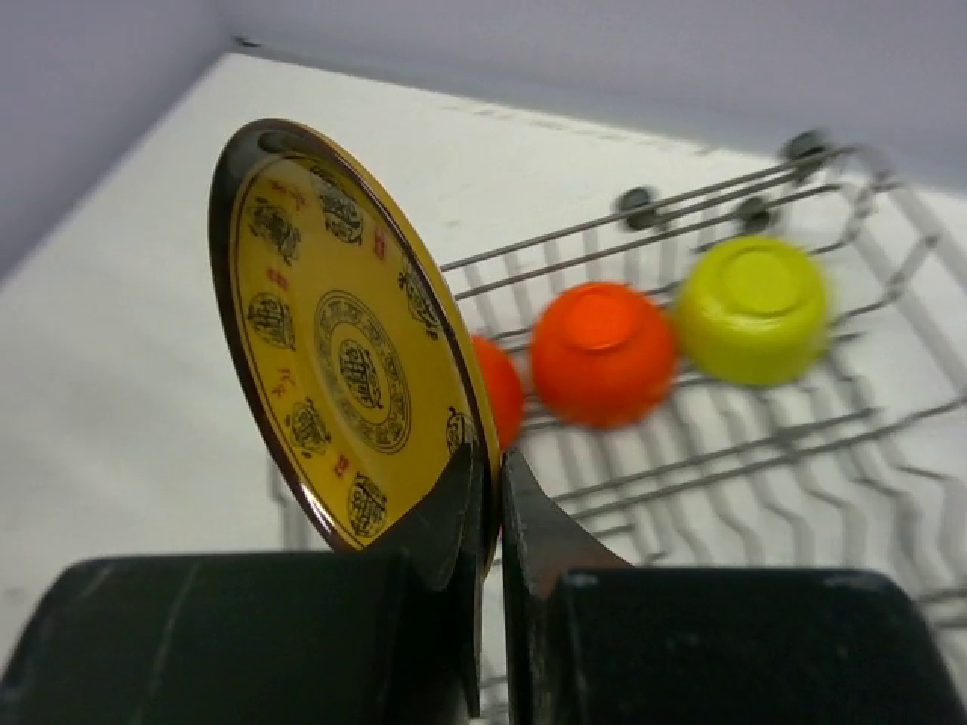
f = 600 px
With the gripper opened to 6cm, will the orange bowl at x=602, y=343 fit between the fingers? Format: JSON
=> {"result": false}
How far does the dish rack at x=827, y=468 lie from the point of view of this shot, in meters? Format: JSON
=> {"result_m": 0.381}
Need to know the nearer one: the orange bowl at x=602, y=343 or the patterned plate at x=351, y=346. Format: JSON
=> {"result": "patterned plate"}
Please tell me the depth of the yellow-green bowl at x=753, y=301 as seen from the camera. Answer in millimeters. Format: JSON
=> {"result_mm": 387}
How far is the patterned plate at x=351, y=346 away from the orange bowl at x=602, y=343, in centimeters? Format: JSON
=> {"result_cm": 22.6}
